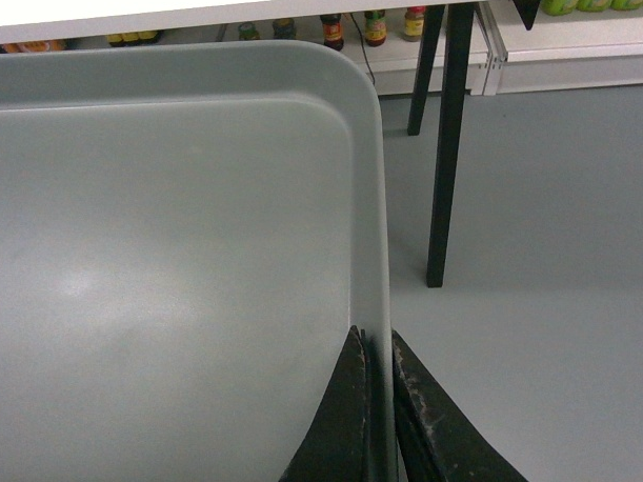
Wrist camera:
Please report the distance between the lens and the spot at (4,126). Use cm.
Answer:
15.0 cm
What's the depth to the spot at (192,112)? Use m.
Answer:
0.146 m
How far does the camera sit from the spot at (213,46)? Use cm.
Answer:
13.5 cm
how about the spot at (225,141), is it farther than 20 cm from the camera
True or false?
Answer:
false
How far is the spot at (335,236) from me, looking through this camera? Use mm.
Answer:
118 mm
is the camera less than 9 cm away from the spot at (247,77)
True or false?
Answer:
false
